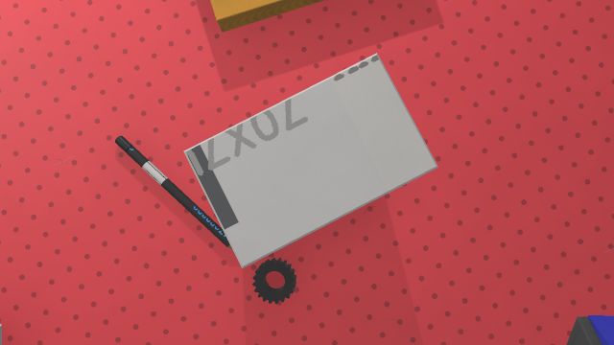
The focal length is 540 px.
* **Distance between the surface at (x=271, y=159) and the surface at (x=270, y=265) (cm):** 16.4 centimetres
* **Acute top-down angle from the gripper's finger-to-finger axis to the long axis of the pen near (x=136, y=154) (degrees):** 42 degrees
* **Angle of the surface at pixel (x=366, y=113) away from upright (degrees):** 90 degrees
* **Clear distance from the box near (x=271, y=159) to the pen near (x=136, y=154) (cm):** 2.1 centimetres
